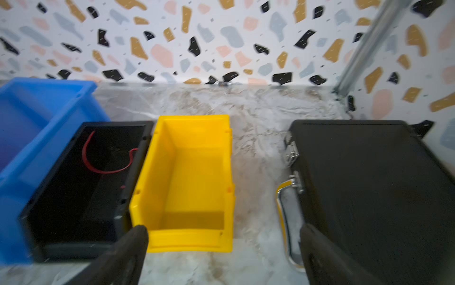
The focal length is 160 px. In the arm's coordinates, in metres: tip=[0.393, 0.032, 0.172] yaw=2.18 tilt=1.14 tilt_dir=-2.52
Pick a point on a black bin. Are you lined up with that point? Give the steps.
Black bin: at (75, 139)
Going straight down, the gripper lands at: (228, 259)
Error right in the picture ≈ -0.234 m
Error up in the picture ≈ 0.134 m
Picture right, in the arm's axes = (cos(yaw), sin(yaw)) = (cos(2.18), sin(2.18)) = (-0.572, 0.820)
Picture up, in the arm's axes = (-sin(yaw), cos(yaw)) = (-0.820, -0.572)
Move = error right × picture right + error up × picture up = -0.234 × (-0.572, 0.820) + 0.134 × (-0.820, -0.572) = (0.024, -0.269) m
Target = tip + move = (0.393, 0.032) + (0.024, -0.269) = (0.417, -0.237) m
Distance to move = √(0.024² + (-0.269)²) = 0.270 m
Lined up (within 0.02 m)? 0.270 ≥ 0.02, so no
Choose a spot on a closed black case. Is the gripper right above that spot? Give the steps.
Closed black case: at (369, 172)
Going straight down, the gripper lands at: (228, 259)
Error right in the picture ≈ 0.198 m
Error up in the picture ≈ 0.090 m
Picture right, in the arm's axes = (cos(yaw), sin(yaw)) = (cos(2.18), sin(2.18)) = (-0.572, 0.820)
Picture up, in the arm's axes = (-sin(yaw), cos(yaw)) = (-0.820, -0.572)
Move = error right × picture right + error up × picture up = 0.198 × (-0.572, 0.820) + 0.090 × (-0.820, -0.572) = (-0.187, 0.111) m
Target = tip + move = (0.393, 0.032) + (-0.187, 0.111) = (0.206, 0.143) m
Distance to move = √((-0.187)² + 0.111²) = 0.217 m
Lined up (within 0.02 m)? 0.217 ≥ 0.02, so no
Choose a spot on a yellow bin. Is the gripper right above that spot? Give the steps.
Yellow bin: at (192, 118)
Going straight down, the gripper lands at: (228, 259)
Error right in the picture ≈ -0.058 m
Error up in the picture ≈ 0.174 m
Picture right, in the arm's axes = (cos(yaw), sin(yaw)) = (cos(2.18), sin(2.18)) = (-0.572, 0.820)
Picture up, in the arm's axes = (-sin(yaw), cos(yaw)) = (-0.820, -0.572)
Move = error right × picture right + error up × picture up = -0.058 × (-0.572, 0.820) + 0.174 × (-0.820, -0.572) = (-0.110, -0.147) m
Target = tip + move = (0.393, 0.032) + (-0.110, -0.147) = (0.283, -0.115) m
Distance to move = √((-0.110)² + (-0.147)²) = 0.184 m
Lined up (within 0.02 m)? 0.184 ≥ 0.02, so no
